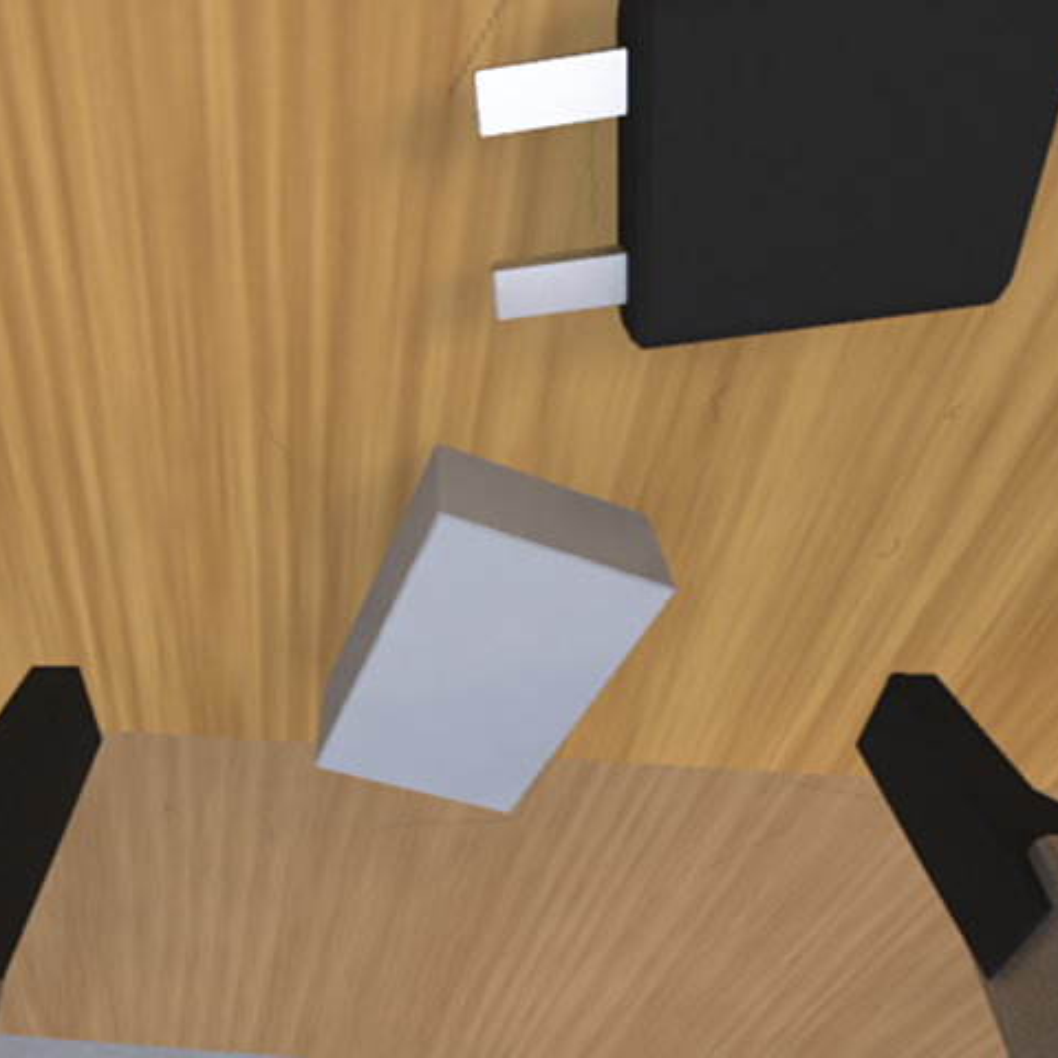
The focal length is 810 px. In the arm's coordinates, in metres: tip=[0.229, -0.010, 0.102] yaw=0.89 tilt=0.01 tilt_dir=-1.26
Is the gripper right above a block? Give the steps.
Block: pixel (488, 631)
Going straight down, the gripper lands at: (479, 624)
Error right in the image ≈ 0.001 m
Error up in the image ≈ -0.002 m
Image right, in the arm's axes = (cos(yaw), sin(yaw)) = (cos(0.89), sin(0.89)) = (0.629, 0.777)
Image up, in the arm's axes = (-sin(yaw), cos(yaw)) = (-0.777, 0.629)
Move = error right * image right + error up * image up = 0.001 * (0.629, 0.777) + (-0.002) * (-0.777, 0.629) = (0.002, 0.000) m
Goal = tip + move = (0.229, -0.010) + (0.002, 0.000) = (0.231, -0.010) m
Distance to move = sqrt(0.002^2 + 0.000^2) = 0.002 m
Lined up (within 0.02 m)? 0.002 < 0.02, so yes
